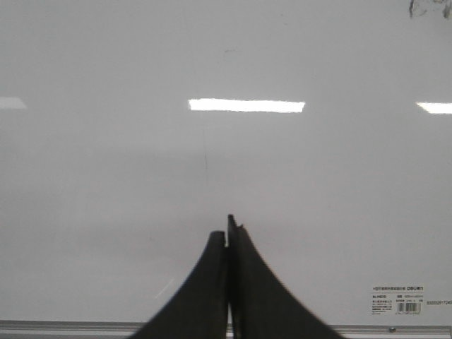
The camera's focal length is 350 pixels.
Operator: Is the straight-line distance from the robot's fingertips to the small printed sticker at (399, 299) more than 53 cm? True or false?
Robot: false
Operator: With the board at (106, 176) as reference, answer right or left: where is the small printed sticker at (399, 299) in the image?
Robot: right
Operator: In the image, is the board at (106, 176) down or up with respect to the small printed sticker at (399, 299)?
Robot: up
